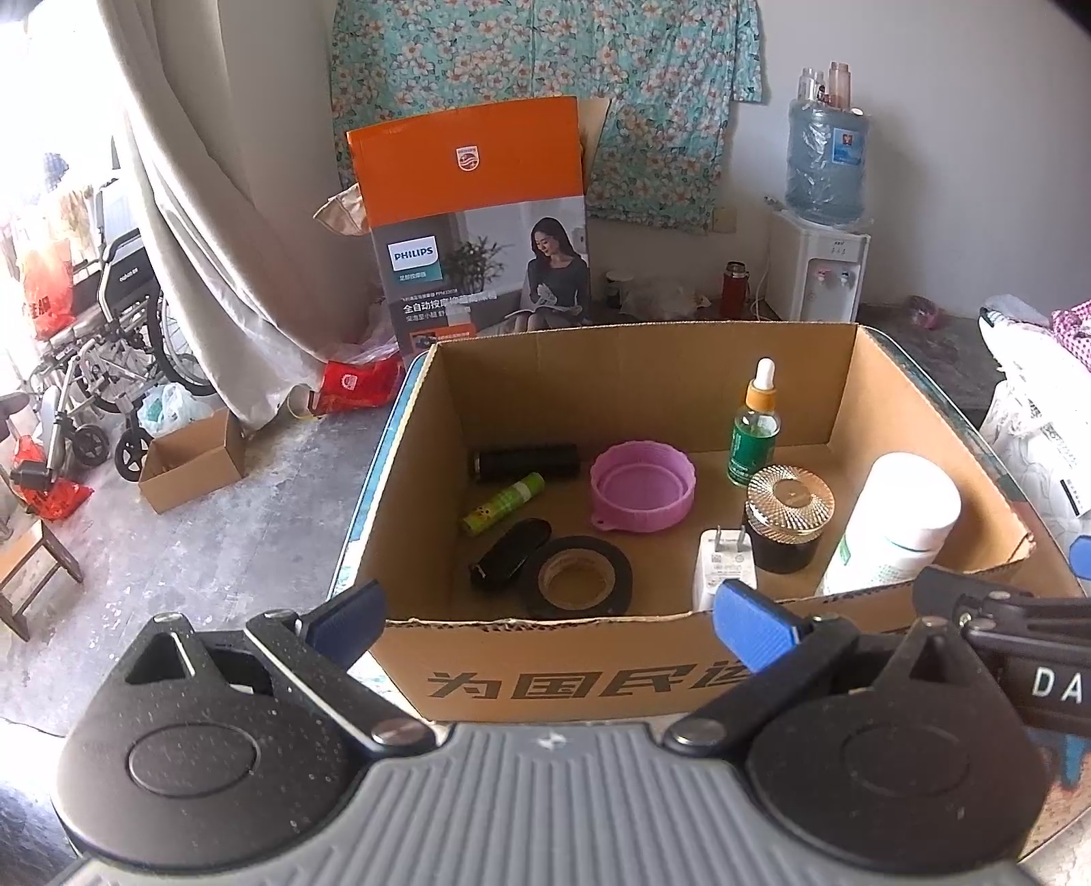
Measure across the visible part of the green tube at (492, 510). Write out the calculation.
Actual size ≈ 6.9 cm
Edge pixels: (465, 530), (541, 477)
Size in pixels = √((541 − 465)² + (530 − 477)²) = 93 px
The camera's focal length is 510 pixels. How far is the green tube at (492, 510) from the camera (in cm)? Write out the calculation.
Depth = focal length × actual size ÷ size in pixels = 510 × 6.9 ÷ 93 = 37.8 cm
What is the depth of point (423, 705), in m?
0.23
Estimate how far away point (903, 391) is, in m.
0.28
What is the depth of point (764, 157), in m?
1.35
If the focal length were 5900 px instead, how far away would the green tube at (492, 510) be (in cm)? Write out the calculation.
Depth = focal length × actual size ÷ size in pixels = 5900 × 6.9 ÷ 93 = 437.7 cm
